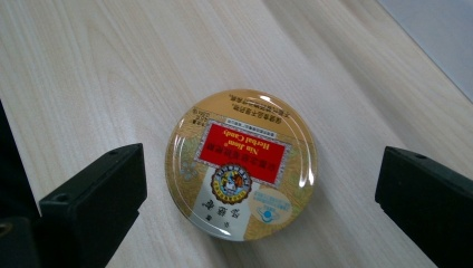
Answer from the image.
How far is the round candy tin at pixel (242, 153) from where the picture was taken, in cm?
11.2
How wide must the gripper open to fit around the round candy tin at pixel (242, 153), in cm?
6.8
